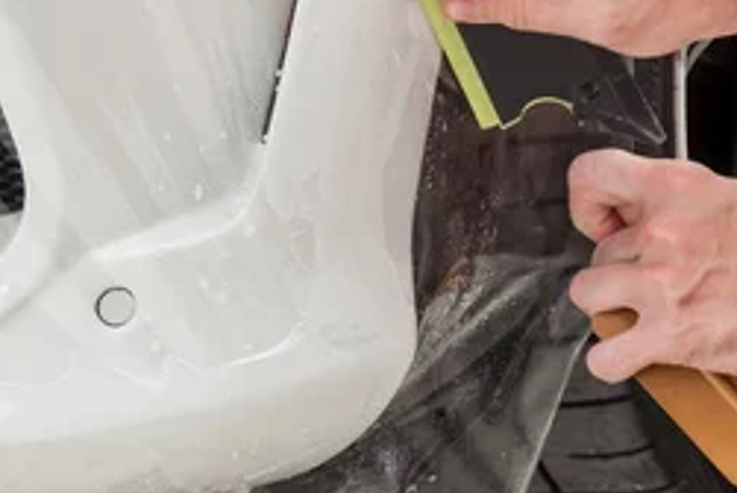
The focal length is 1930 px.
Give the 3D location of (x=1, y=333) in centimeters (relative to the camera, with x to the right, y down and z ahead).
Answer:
(-17, 4, 87)

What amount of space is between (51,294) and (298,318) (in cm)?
12

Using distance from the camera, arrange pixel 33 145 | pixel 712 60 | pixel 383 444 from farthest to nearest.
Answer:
pixel 712 60 → pixel 383 444 → pixel 33 145

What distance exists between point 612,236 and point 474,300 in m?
0.10

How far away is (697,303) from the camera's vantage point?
1.10 metres

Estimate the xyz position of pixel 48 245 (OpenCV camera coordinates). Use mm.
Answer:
(-145, -1, 870)

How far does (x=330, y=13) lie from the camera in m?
0.88

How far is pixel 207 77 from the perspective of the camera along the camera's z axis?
0.88 meters

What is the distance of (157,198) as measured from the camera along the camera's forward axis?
879 mm

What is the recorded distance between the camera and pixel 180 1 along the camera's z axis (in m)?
0.87

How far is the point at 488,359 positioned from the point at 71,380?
0.30 metres

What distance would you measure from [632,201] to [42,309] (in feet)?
1.20

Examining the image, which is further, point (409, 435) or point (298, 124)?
point (409, 435)

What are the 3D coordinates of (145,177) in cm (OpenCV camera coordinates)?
(-10, -3, 88)

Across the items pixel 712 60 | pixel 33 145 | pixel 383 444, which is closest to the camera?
pixel 33 145

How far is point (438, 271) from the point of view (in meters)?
1.00

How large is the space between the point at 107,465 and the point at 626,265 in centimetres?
34

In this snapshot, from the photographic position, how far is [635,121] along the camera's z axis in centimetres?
106

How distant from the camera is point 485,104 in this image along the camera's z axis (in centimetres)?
94

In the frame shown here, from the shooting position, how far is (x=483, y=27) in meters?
0.92

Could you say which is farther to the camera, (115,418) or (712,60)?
(712,60)

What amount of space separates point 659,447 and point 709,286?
7.1 inches
